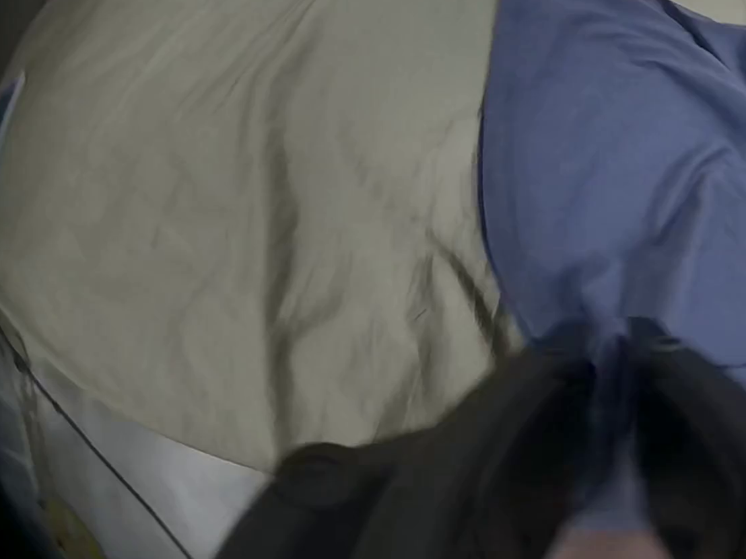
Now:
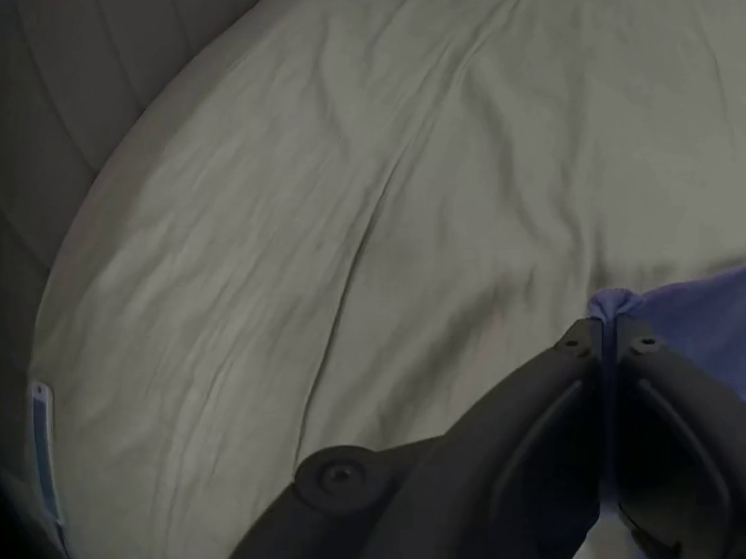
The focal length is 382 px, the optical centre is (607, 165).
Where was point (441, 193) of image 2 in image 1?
out of view
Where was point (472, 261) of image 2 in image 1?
out of view
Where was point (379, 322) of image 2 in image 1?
out of view
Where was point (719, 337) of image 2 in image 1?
[566, 16]
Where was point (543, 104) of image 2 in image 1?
out of view
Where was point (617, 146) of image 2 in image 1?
out of view
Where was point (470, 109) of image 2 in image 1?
out of view
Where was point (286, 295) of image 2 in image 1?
out of view
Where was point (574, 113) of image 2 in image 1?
out of view
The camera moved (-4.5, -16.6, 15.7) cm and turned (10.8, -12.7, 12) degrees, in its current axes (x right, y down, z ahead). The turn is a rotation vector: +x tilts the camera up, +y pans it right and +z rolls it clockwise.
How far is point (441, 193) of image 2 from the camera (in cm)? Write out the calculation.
Match in image 1: out of view, so can't triangulate
Estimated depth ≈ 25.5 cm
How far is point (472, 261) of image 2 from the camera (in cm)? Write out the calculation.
Match in image 1: out of view, so can't triangulate
Estimated depth ≈ 22.2 cm
